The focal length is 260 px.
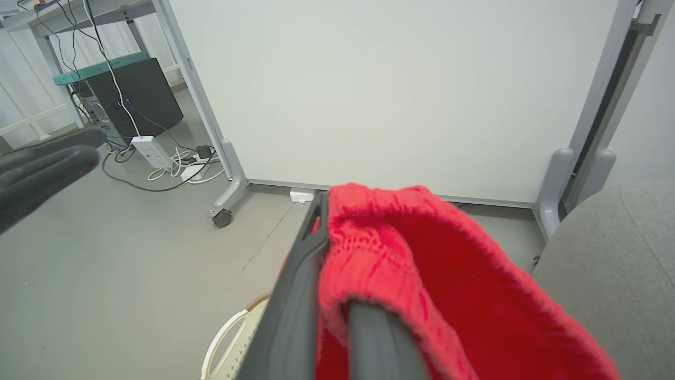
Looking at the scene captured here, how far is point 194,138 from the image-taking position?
160.8 cm

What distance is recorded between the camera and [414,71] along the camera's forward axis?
0.56m

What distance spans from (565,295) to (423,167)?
1.395 feet

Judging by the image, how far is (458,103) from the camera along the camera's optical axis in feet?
1.87

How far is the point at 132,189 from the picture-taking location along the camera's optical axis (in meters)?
1.20

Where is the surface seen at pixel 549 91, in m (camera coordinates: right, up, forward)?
(0.430, 0.194, 0.500)

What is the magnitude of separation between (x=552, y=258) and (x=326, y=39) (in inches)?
23.84

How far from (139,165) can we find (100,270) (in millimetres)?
782

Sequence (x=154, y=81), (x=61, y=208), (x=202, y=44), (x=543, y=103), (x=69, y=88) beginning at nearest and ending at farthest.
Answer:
(x=543, y=103), (x=202, y=44), (x=61, y=208), (x=69, y=88), (x=154, y=81)

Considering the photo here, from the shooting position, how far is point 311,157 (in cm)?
80.5

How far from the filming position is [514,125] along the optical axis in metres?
0.56

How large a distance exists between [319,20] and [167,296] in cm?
79.3

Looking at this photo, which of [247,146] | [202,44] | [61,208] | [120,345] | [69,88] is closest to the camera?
[120,345]

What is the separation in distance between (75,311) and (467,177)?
1131 mm

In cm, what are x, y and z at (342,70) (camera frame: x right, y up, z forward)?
(1.6, 28.0, 61.2)

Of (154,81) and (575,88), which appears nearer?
(575,88)

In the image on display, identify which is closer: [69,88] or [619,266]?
[619,266]

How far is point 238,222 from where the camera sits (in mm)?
886

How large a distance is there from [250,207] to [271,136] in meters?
0.30

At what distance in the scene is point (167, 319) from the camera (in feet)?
2.06

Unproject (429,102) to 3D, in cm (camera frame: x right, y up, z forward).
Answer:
(21.7, 19.8, 59.1)

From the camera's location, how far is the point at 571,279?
322 millimetres

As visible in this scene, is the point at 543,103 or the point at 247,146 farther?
the point at 247,146
